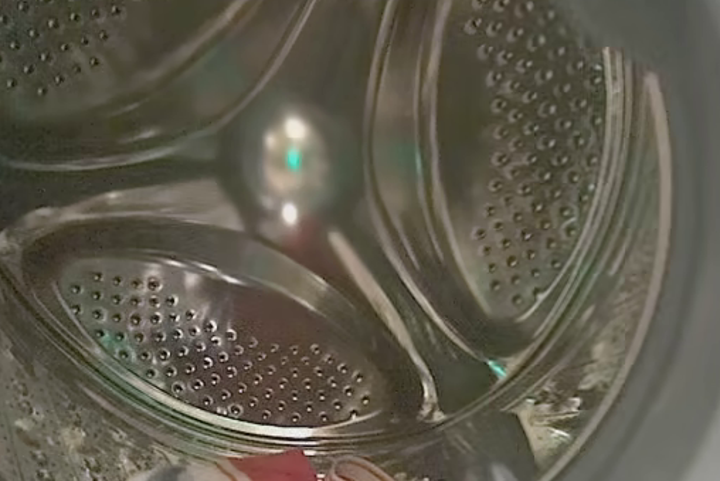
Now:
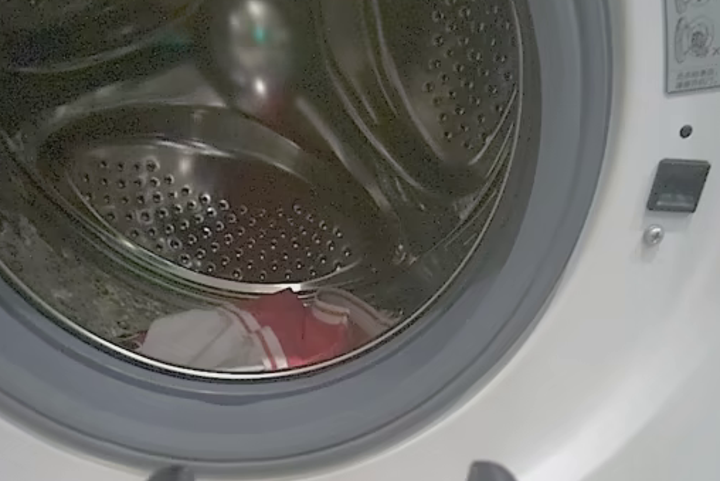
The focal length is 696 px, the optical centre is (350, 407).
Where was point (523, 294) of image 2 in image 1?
out of view
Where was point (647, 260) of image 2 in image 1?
out of view
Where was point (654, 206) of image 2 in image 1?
out of view
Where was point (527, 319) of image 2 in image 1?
out of view
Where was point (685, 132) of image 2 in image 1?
out of view
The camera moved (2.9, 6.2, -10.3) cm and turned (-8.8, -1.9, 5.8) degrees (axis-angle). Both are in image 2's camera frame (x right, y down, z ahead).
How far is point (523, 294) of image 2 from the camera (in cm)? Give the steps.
In image 1: out of view, so can't triangulate
Depth ~ 32.4 cm
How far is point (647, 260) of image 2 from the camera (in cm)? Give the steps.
In image 1: out of view, so can't triangulate
Depth ~ 31.6 cm
